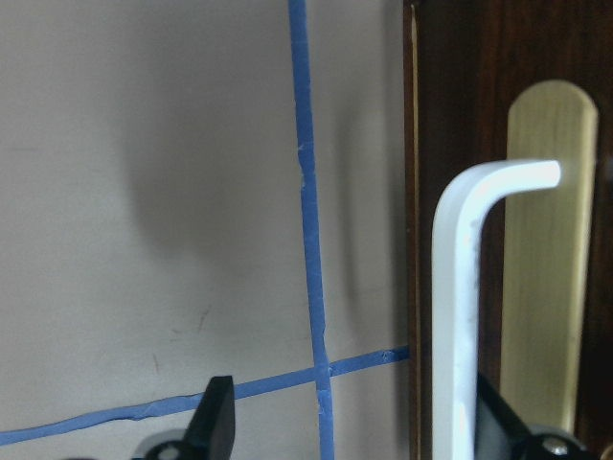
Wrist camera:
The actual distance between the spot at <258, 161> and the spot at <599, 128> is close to 16.7cm.
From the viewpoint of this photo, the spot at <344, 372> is 29.8cm away.
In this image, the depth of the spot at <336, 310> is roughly 28.8cm.
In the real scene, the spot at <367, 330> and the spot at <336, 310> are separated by 2.8cm, point to point.
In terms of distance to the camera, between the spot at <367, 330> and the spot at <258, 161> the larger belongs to the spot at <367, 330>.
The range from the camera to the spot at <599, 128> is 14.0cm.
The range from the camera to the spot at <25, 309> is 23.6cm.
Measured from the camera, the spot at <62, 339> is 24.4cm away.
